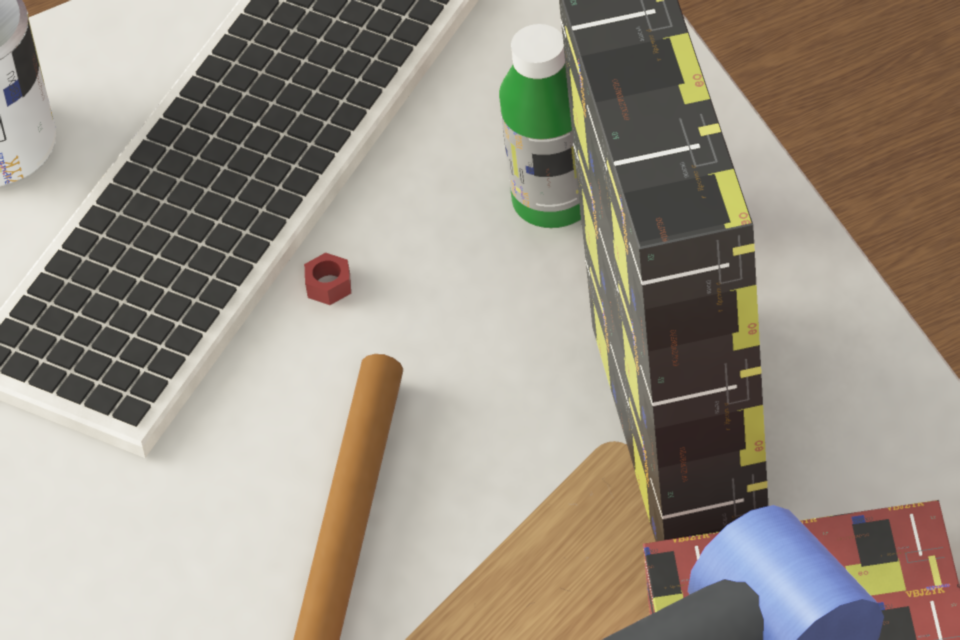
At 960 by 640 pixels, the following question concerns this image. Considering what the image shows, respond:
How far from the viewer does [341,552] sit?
228.6cm

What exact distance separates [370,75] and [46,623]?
420mm

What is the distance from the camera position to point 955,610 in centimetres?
217.3

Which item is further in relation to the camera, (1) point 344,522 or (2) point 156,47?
(2) point 156,47

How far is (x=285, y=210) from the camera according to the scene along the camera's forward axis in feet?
8.068

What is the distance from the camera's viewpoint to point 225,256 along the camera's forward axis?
8.015 ft

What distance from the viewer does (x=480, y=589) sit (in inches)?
90.27

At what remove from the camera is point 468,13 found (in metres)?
2.568

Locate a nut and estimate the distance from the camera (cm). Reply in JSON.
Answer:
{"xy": [324, 269], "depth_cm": 244.2}

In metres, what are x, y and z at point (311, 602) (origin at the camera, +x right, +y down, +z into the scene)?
(-0.091, 0.153, 2.267)

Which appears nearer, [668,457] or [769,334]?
[668,457]

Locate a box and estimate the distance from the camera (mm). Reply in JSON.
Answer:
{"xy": [667, 264], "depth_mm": 2081}

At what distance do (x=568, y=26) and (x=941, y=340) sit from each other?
4.461 ft

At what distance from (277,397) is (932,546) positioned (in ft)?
1.340

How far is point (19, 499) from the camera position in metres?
2.360

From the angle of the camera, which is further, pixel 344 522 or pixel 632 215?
pixel 344 522

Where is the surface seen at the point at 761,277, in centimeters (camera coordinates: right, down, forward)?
(16.2, -2.5, 241.8)

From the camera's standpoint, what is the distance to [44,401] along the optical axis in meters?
2.386

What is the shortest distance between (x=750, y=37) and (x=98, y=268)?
137.6 centimetres
